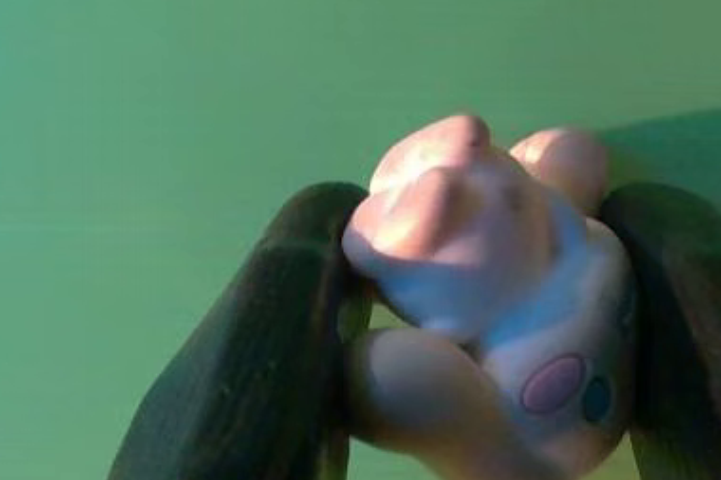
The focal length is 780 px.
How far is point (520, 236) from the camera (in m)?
0.079
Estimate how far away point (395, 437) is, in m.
0.073
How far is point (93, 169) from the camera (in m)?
0.109
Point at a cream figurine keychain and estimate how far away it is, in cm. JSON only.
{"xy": [505, 384], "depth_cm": 7.6}
